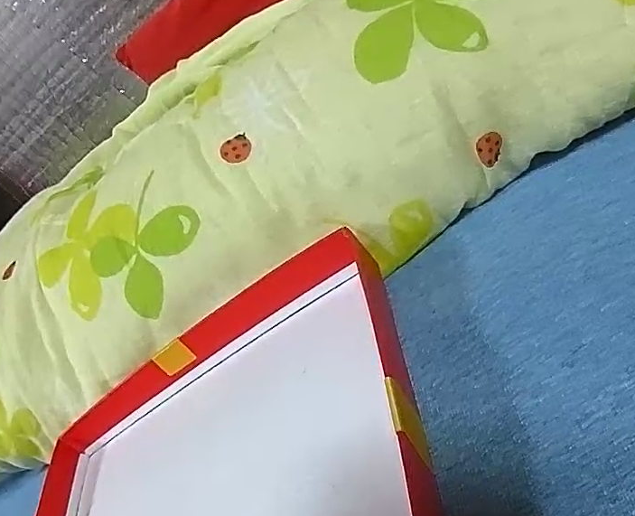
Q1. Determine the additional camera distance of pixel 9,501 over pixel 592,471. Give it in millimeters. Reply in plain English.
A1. Around 278 mm, I think.

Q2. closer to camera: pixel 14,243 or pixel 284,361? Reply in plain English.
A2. Pixel 284,361, I think.

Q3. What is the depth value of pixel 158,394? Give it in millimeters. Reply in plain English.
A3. The camera is 344 mm from pixel 158,394.

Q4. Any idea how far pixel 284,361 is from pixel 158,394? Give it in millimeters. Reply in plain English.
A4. Best guess: 109 mm.

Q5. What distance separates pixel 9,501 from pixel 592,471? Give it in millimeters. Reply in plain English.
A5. Looks like 502 mm.

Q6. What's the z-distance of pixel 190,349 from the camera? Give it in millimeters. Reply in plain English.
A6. 333 mm, roughly.

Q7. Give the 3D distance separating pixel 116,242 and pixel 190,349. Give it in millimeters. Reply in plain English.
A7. It's about 90 mm.

